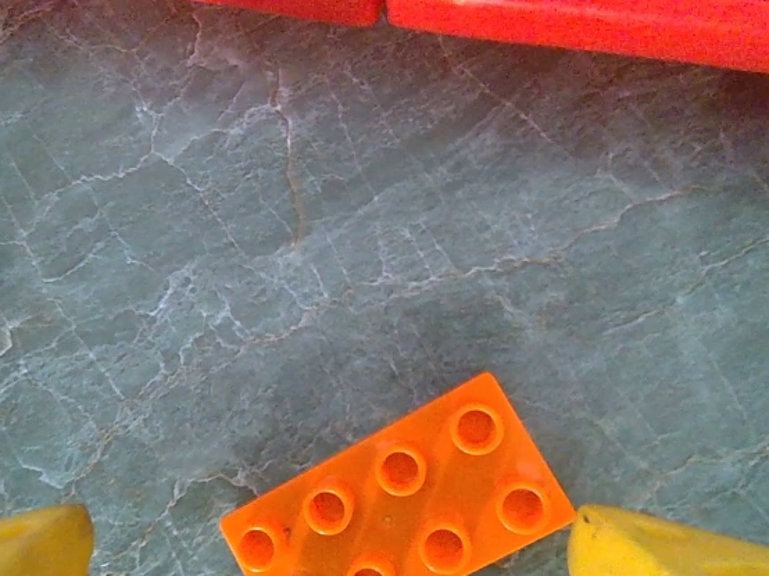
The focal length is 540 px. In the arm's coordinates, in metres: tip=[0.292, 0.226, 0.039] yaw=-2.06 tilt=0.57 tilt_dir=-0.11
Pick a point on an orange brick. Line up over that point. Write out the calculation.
Orange brick: pixel (397, 507)
Going straight down, the gripper lands at: (344, 517)
Gap right in the image ~ 0.009 m
Gap up in the image ~ 0.002 m
Image right, in the arm's axes = (cos(yaw), sin(yaw)) = (cos(-2.06), sin(-2.06)) = (-0.470, -0.883)
Image up, in the arm's axes = (-sin(yaw), cos(yaw)) = (0.883, -0.470)
Move = gap right * image right + gap up * image up = 0.009 * (-0.470, -0.883) + 0.002 * (0.883, -0.470) = (-0.002, -0.009) m
Target = tip + move = (0.292, 0.226) + (-0.002, -0.009) = (0.290, 0.217) m
Distance to move = sqrt((-0.002)**2 + (-0.009)**2) = 0.009 m
Lined up before moving (within 0.02 m)? 0.009 < 0.02, so yes
